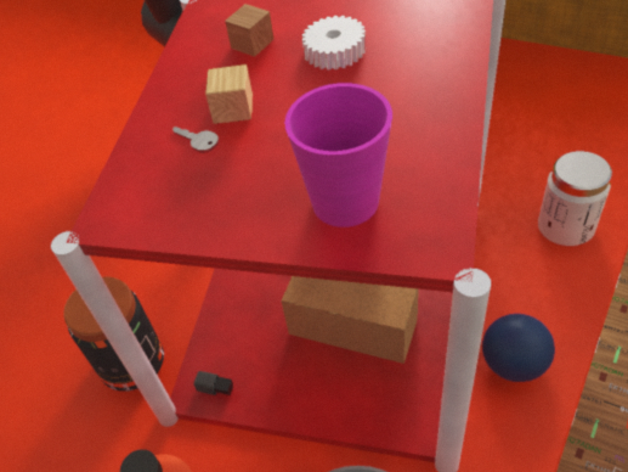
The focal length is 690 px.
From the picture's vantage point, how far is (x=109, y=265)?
0.855 metres

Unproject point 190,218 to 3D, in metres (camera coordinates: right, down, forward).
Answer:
(-0.089, -0.013, 0.492)

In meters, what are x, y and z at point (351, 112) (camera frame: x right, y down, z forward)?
(0.024, -0.081, 0.459)

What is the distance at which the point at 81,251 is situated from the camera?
1.618ft

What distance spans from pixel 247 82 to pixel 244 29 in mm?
70

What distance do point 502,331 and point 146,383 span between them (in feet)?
1.123

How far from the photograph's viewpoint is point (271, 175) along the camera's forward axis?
51.1 cm

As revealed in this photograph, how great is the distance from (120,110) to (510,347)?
691 mm

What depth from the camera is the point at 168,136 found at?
552 millimetres

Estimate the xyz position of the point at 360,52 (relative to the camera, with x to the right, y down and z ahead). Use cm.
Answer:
(3.8, -15.2, 58.6)

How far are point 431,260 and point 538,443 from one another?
0.313 meters

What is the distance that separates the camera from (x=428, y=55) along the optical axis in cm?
58.2

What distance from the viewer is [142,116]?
1.878 feet

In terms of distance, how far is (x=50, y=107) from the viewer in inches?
42.50

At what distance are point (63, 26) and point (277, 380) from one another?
849mm

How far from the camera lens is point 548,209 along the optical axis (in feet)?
2.572

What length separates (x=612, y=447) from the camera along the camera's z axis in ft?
5.005
